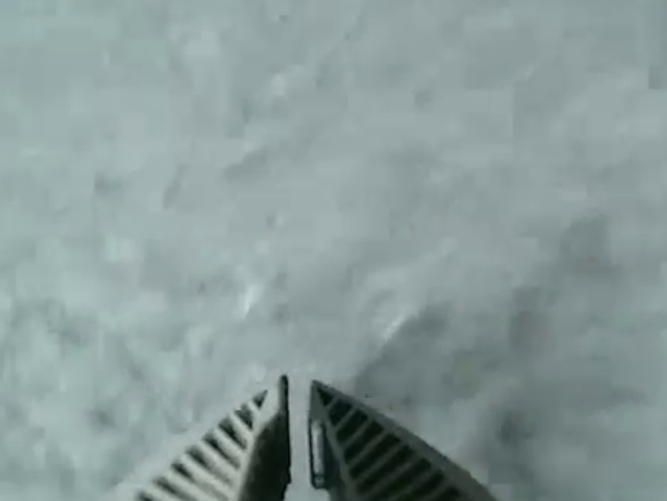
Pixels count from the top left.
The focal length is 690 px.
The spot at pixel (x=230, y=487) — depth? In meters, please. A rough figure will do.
0.10 meters
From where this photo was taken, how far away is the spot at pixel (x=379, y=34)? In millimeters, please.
242 millimeters
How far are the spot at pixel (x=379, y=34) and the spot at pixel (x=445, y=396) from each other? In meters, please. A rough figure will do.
0.13 meters
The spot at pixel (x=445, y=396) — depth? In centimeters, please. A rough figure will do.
18 centimeters
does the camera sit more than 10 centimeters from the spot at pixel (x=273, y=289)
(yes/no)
yes
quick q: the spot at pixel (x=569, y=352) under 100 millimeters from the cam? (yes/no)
no
